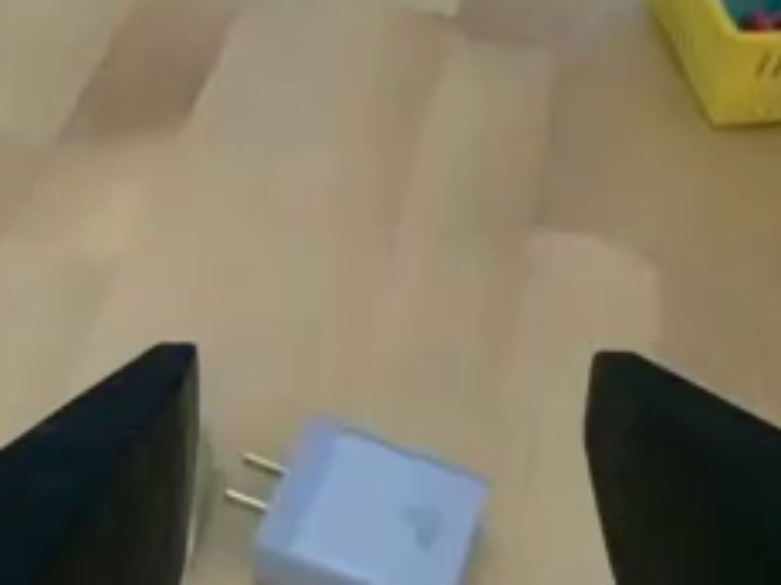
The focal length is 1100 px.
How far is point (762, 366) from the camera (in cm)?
36.6
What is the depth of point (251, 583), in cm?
31.4
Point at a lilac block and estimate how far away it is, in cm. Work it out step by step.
Position in the image: (373, 525)
Endpoints: (267, 492), (467, 567)
Size in the image = √((467 - 267)² + (567 - 492)²) = 214 px
Physical size ≈ 5.7 cm
Distance from the camera = focal length · physical size / size in the image = 1100 · 5.7 / 214 = 29.3 cm
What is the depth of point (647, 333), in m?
0.38
